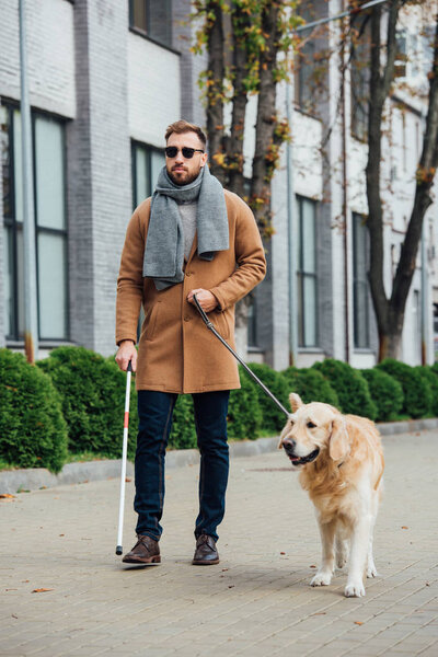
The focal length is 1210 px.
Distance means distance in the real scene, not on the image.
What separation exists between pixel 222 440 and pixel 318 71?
17.2m

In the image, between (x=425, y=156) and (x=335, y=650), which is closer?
(x=335, y=650)

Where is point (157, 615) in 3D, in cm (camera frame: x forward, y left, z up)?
(582, 30, -138)

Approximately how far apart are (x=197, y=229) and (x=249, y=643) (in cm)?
272

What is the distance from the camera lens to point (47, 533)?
29.3 feet

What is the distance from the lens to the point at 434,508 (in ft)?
33.6

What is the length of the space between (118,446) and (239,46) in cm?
742

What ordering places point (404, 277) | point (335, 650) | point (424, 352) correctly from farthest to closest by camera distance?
1. point (424, 352)
2. point (404, 277)
3. point (335, 650)

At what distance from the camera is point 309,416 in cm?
626

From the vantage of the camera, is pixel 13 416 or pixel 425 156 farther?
pixel 425 156

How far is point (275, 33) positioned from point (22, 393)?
8.36 metres

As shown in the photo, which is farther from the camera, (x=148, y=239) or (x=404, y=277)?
(x=404, y=277)

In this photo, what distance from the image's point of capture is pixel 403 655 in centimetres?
499

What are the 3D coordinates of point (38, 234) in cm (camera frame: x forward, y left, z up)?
(1794, 266, 138)

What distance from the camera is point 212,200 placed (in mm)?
7180

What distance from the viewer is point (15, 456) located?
39.6ft

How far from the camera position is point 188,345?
7.14 metres

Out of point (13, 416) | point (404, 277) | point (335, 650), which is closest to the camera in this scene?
point (335, 650)

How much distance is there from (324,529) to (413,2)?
1927 centimetres

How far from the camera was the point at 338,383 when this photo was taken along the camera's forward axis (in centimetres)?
2091

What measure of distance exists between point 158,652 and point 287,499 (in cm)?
610

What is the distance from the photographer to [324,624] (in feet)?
18.4

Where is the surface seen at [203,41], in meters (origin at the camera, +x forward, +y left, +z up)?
(18.50, 0.24, 4.38)
